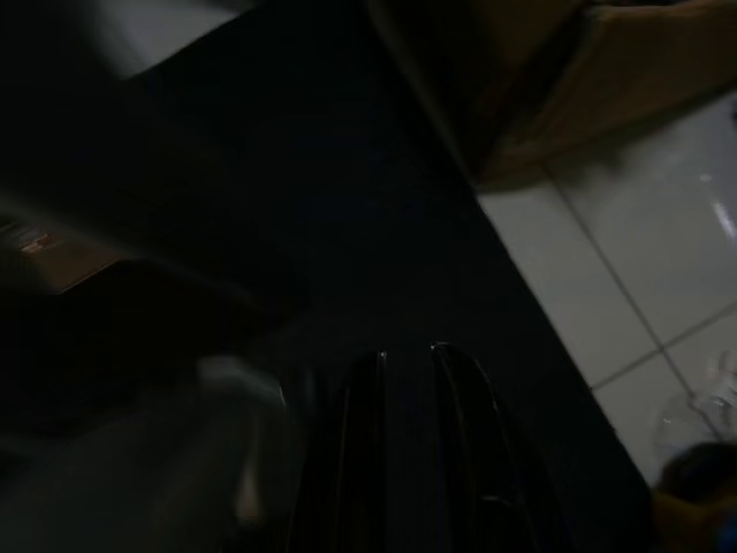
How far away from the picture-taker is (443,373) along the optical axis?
0.091 meters

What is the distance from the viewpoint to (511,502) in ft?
0.214

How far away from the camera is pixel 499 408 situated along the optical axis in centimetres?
8.4
